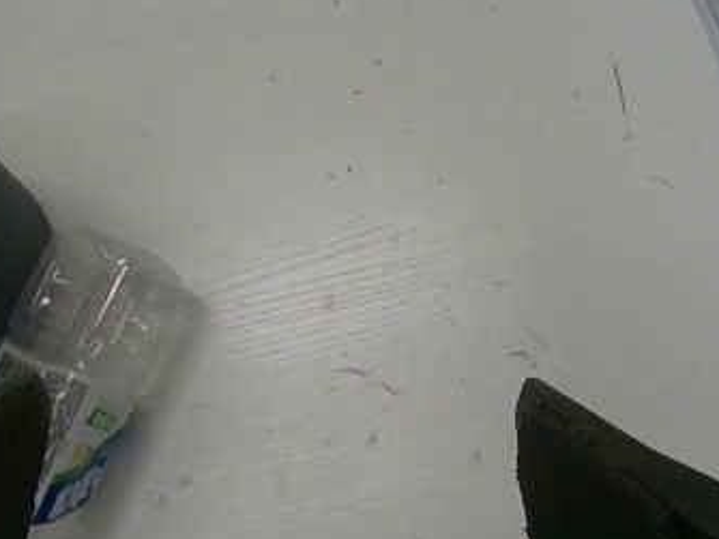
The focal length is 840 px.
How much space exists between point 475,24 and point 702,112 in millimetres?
132

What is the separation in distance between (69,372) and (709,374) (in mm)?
305

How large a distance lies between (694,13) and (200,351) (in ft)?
1.066

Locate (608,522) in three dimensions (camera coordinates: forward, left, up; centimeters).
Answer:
(10.1, -3.0, -3.0)

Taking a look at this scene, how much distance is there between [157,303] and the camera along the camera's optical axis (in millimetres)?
425

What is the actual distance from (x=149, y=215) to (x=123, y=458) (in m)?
0.137

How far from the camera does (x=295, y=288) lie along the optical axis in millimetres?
451

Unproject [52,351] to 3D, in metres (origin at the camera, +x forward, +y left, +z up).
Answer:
(0.394, 0.147, -0.039)

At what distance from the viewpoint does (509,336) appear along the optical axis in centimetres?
42.7

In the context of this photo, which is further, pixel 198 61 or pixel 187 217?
pixel 198 61

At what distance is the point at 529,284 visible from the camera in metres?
0.435

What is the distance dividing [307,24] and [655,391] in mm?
284

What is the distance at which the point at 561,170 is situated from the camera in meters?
0.453

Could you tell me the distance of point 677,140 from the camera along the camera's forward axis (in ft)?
1.473

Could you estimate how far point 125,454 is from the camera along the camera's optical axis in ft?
1.424

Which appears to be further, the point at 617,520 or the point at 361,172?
the point at 361,172

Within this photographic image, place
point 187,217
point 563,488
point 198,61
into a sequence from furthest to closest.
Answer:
1. point 198,61
2. point 187,217
3. point 563,488

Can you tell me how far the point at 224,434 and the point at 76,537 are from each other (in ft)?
0.309

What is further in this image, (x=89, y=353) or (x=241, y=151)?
(x=241, y=151)

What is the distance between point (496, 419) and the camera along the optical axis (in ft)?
1.361

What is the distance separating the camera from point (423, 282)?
1.452 ft

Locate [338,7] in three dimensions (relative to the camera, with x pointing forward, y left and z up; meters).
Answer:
(0.504, 0.013, 0.155)

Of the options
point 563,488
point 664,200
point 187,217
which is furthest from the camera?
point 187,217
